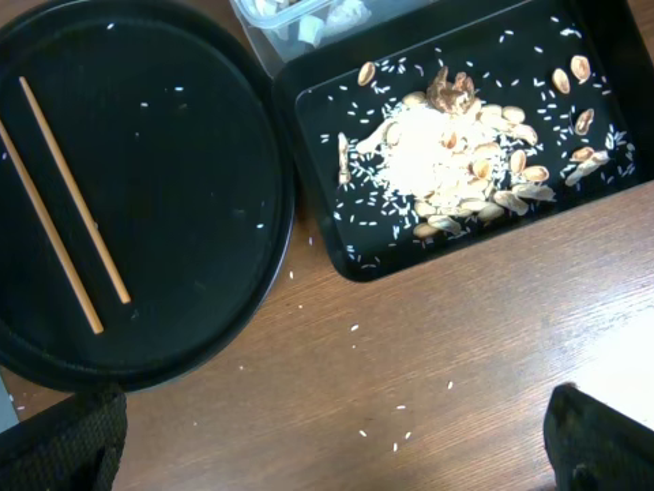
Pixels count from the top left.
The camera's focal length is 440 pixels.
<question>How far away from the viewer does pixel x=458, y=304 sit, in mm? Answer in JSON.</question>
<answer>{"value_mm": 368}</answer>
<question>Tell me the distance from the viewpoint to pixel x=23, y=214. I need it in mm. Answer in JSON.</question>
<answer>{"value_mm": 426}</answer>
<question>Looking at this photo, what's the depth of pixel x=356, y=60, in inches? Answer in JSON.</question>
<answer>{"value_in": 14.7}</answer>
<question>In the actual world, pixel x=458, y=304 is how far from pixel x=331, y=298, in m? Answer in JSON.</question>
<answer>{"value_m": 0.107}</answer>
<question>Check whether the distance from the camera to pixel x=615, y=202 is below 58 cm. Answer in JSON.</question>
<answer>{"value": true}</answer>
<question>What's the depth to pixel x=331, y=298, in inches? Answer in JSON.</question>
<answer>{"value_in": 15.1}</answer>
